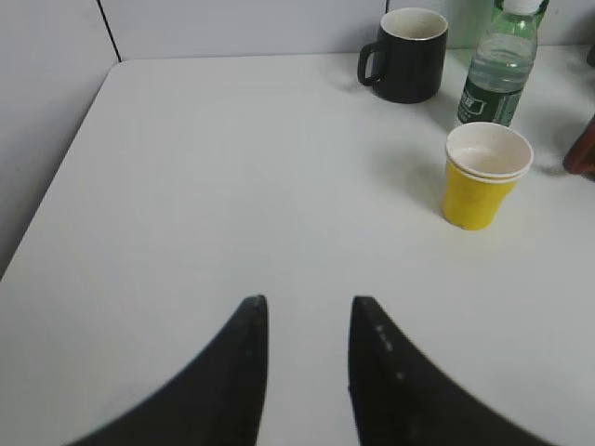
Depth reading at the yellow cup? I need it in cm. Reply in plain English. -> The depth is 38.3 cm.
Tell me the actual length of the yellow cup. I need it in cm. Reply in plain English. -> close to 9.8 cm
